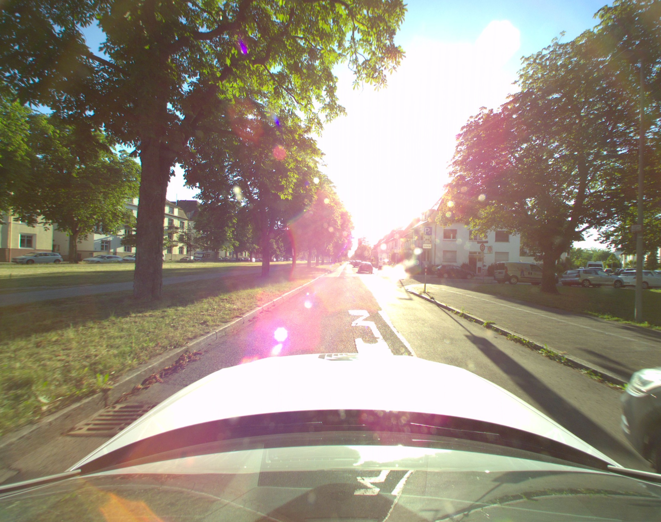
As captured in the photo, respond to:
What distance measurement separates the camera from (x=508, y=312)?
785cm

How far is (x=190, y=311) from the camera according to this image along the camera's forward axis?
20.7 ft

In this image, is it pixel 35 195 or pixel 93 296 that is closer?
pixel 93 296

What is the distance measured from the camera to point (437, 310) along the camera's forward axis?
834 centimetres

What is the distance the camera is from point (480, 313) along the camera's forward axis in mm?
7629

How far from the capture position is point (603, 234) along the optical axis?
1774cm

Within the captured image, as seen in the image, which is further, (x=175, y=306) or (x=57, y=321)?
(x=175, y=306)

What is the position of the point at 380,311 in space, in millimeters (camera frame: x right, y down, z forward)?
(1415, 1605, 7800)

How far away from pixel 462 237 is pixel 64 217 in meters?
43.7

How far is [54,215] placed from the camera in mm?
24225

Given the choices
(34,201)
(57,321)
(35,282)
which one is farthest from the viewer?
(34,201)

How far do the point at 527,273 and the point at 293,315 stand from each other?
20.4 meters

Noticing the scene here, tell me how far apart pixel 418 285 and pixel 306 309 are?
10903 mm

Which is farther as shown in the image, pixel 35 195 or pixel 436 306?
pixel 35 195

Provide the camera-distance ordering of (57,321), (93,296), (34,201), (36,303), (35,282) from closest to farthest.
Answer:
(57,321), (36,303), (93,296), (35,282), (34,201)

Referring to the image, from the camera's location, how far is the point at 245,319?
6399 mm

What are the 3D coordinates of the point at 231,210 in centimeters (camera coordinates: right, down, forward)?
(-613, -285, 1470)

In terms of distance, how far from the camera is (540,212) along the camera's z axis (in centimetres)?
1107

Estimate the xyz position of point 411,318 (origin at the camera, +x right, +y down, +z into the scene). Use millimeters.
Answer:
(2156, 1638, 6927)

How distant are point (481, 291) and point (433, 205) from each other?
28492 millimetres

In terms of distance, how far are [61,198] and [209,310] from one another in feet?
100

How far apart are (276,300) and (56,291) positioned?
749 cm

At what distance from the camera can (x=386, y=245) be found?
251 ft
